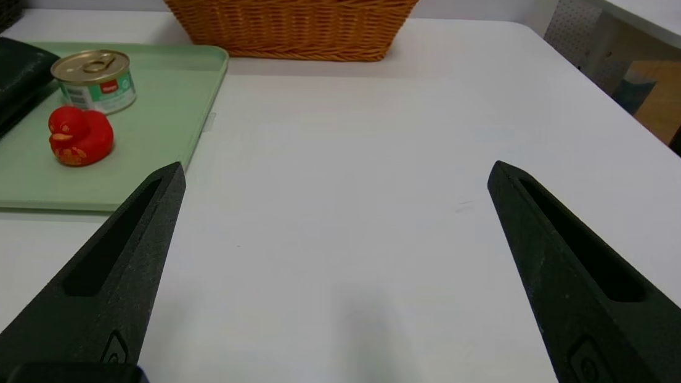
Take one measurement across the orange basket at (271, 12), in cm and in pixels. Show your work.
True size ≈ 24.4 cm
Edge pixels: (174, 14), (408, 14)
Size in pixels = 408 − 174 = 234 px
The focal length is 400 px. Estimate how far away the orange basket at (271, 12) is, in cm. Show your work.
Distance from the camera = focal length × true size ÷ size in pixels = 400 × 24.4 ÷ 234 = 41.7 cm
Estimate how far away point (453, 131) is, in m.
0.353
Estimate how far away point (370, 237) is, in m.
0.256
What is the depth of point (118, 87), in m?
0.353
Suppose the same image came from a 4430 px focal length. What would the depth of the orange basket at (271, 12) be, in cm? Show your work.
Distance from the camera = focal length × true size ÷ size in pixels = 4430 × 24.4 ÷ 234 = 461.9 cm
